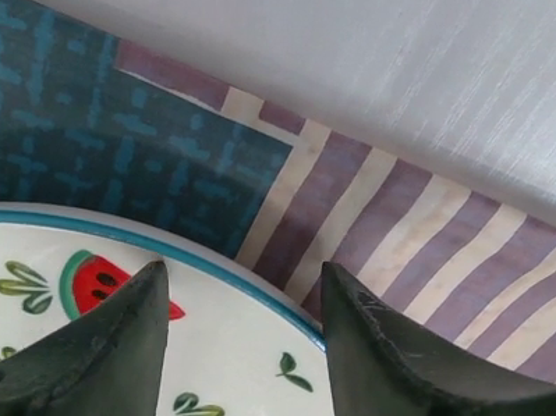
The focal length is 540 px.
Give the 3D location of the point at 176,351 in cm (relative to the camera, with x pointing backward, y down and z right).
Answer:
(-16.9, 4.5, -3.2)

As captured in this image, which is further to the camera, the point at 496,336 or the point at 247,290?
the point at 496,336

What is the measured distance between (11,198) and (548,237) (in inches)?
5.78

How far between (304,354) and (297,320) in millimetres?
21

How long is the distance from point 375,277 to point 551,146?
2.25 inches

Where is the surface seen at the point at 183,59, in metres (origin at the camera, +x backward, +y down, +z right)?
(-0.127, -0.035, -0.022)

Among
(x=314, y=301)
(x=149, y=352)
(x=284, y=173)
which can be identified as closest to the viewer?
(x=149, y=352)

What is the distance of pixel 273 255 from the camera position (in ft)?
0.51

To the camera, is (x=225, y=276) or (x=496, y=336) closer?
(x=225, y=276)

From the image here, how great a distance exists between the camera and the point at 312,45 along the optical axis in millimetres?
124

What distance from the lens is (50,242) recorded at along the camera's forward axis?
0.15 metres

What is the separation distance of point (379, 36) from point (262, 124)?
1.31 inches

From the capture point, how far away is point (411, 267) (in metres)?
0.15

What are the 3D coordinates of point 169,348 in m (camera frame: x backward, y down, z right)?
(-0.169, 0.044, -0.034)

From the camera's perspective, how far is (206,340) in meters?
0.17

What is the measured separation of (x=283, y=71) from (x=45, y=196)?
0.251 ft

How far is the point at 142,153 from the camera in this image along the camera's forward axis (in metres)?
0.14

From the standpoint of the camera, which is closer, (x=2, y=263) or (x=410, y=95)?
(x=410, y=95)

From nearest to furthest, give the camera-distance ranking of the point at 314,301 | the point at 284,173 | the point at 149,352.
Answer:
the point at 149,352 → the point at 284,173 → the point at 314,301

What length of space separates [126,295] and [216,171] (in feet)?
0.14

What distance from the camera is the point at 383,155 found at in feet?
0.44

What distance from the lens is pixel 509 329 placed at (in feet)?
0.54

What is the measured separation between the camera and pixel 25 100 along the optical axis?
5.25 inches
